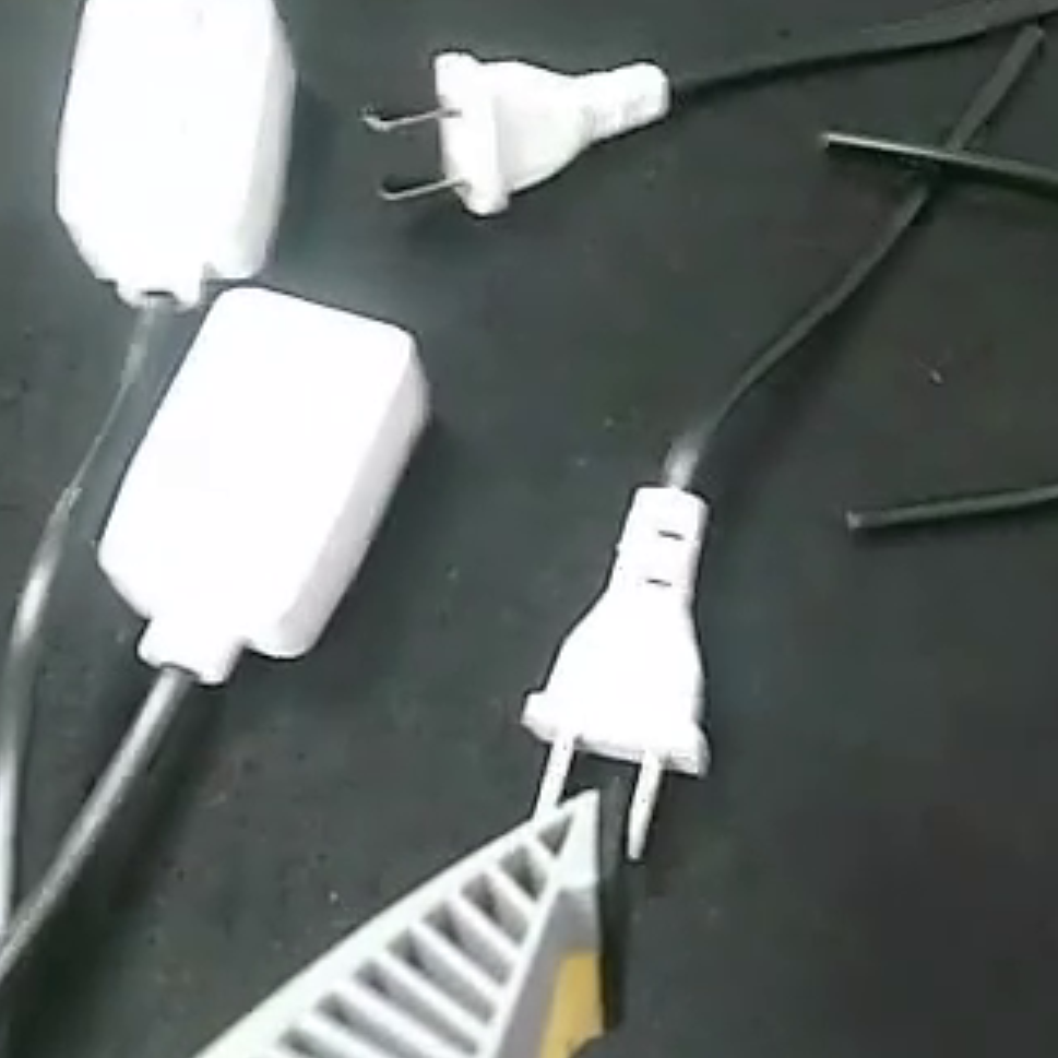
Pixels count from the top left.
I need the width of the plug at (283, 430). The plug at (283, 430) is approximately 4 cm in width.
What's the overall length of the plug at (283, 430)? The maximum extent of the plug at (283, 430) is roughly 6 cm.
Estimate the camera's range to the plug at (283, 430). Measured from the camera, the plug at (283, 430) is 22 cm away.
